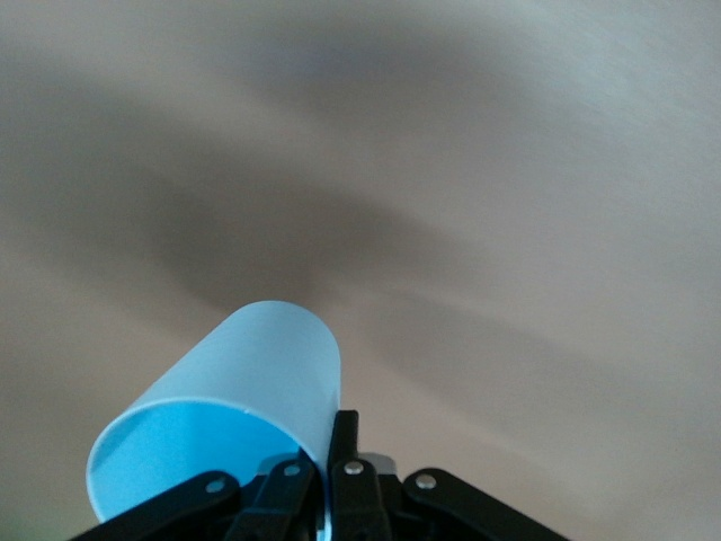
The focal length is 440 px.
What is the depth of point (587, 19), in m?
0.172
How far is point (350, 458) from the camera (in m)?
0.123
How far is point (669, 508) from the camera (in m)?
0.277
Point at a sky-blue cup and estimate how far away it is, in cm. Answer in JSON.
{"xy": [251, 397], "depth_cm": 12.4}
